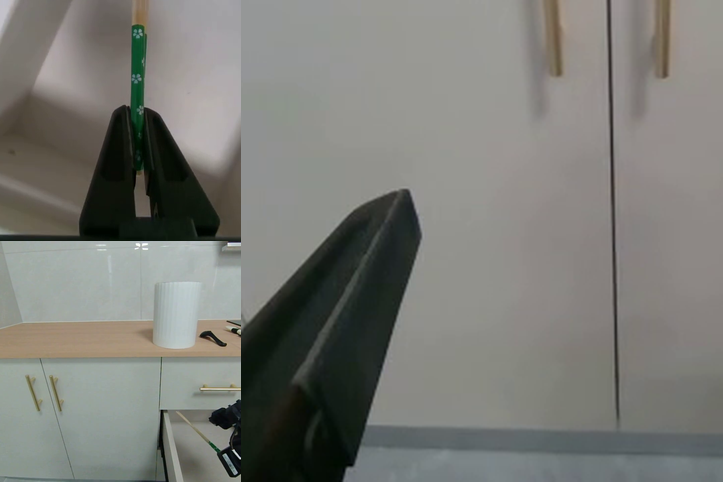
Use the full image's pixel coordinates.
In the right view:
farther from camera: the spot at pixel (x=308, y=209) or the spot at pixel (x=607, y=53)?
the spot at pixel (x=308, y=209)
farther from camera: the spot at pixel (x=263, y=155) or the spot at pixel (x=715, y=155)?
the spot at pixel (x=263, y=155)
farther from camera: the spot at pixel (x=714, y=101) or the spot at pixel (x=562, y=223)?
the spot at pixel (x=562, y=223)
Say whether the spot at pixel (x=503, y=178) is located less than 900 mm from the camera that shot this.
yes
